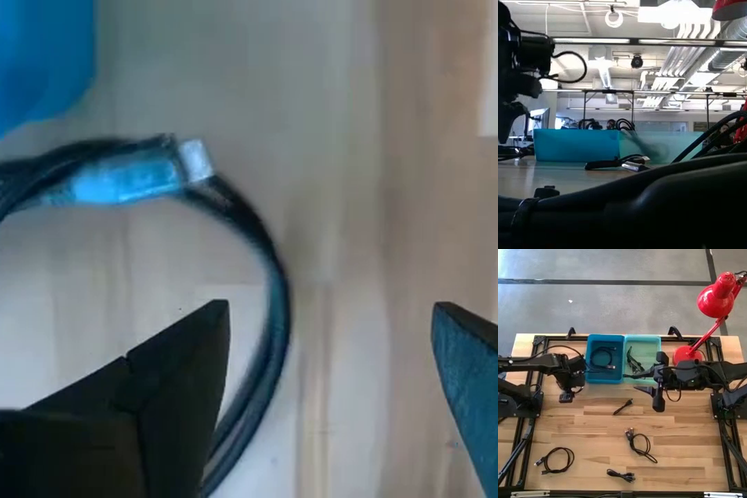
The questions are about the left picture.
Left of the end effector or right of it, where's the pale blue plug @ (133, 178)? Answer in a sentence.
To grasp the pale blue plug @ (133, 178), the jaws have to slide left.

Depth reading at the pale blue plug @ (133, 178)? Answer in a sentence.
The scene depth at the pale blue plug @ (133, 178) is 4 in.

